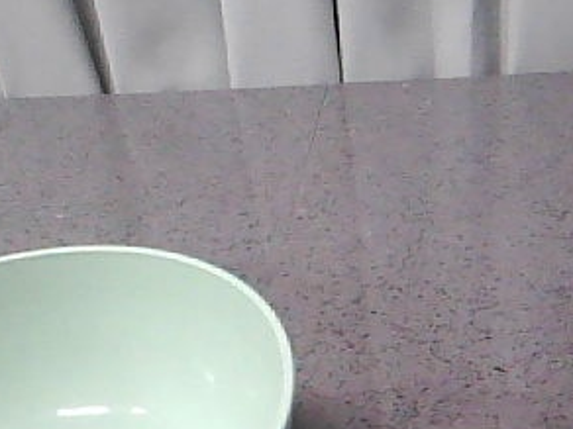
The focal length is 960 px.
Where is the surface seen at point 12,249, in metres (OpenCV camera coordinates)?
(-0.172, 0.023, 0.616)

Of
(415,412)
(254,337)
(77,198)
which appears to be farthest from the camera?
(77,198)

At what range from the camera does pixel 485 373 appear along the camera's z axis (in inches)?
18.14

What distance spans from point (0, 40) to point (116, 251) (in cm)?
45.0

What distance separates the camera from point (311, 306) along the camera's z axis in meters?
0.526

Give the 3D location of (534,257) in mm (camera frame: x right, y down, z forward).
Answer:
(140, 24, 541)

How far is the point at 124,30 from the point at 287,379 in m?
0.522

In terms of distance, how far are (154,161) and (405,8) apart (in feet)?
0.735

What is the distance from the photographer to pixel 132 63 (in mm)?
799

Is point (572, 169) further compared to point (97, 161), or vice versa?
point (97, 161)

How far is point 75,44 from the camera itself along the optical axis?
31.21 inches

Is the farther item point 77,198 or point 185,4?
point 185,4

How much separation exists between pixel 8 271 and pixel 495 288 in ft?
0.839

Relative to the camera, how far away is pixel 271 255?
57.6cm

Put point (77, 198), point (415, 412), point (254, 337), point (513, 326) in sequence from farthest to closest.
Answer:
point (77, 198) > point (513, 326) > point (415, 412) > point (254, 337)

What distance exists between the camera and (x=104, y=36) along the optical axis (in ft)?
2.585

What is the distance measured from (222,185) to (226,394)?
0.287 m

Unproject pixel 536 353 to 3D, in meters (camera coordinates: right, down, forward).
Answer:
(0.123, 0.068, 0.469)

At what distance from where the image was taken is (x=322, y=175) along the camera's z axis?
2.148ft

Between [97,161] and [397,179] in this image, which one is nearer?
[397,179]

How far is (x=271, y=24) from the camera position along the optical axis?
765mm

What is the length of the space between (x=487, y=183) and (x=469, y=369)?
18.5 cm

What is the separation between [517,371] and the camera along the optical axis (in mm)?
459
